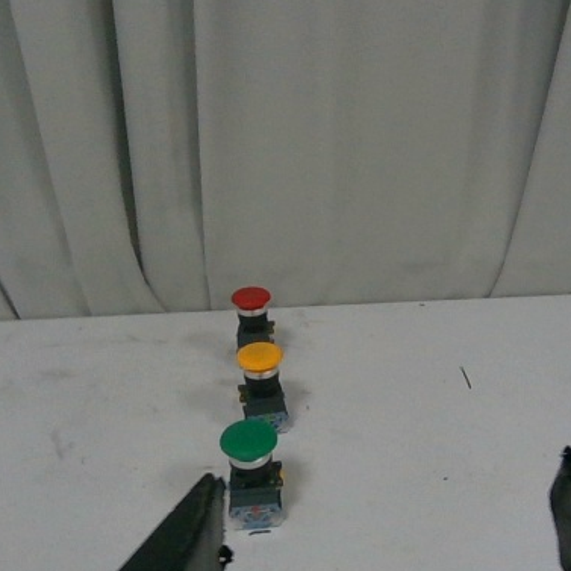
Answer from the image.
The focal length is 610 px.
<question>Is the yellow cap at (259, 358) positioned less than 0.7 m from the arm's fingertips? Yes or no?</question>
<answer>Yes</answer>
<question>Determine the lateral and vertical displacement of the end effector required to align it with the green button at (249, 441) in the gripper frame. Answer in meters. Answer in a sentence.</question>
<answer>Aligning the claw with the green button at (249, 441) in the tool frame takes 0.051 m left and 0.184 m down.</answer>
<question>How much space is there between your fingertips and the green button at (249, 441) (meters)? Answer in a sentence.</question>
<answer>Distance from the claw tips to the green button at (249, 441) is estimated at 0.303 m.</answer>
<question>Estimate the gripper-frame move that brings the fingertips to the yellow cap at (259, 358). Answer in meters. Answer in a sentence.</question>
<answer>Measured from the fingertips in the tool frame, the yellow cap at (259, 358) lies 0.052 m left, 0.184 m down and 0.339 m forward.</answer>
